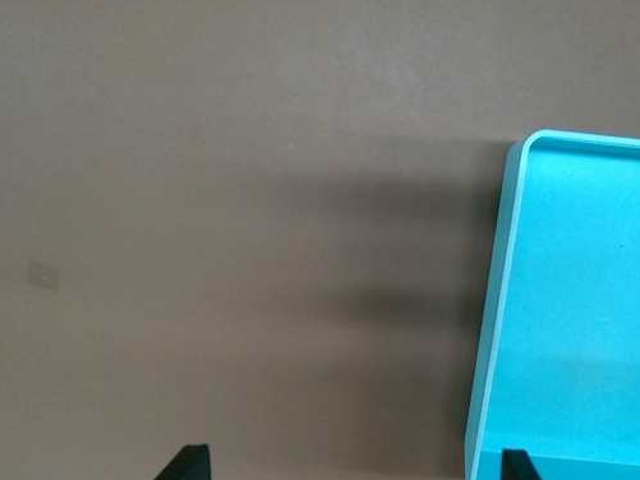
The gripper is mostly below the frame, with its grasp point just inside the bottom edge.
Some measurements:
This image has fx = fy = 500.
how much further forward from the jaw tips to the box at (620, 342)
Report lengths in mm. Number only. 288
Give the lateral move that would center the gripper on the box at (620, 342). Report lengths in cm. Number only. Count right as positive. +22.4
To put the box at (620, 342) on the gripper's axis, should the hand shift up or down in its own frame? down
